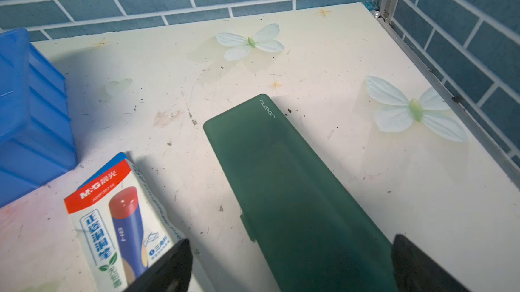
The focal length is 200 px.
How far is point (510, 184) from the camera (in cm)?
17.1
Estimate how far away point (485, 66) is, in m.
0.246
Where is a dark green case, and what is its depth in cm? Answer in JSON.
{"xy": [326, 249], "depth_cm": 13.0}
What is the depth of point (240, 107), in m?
0.197
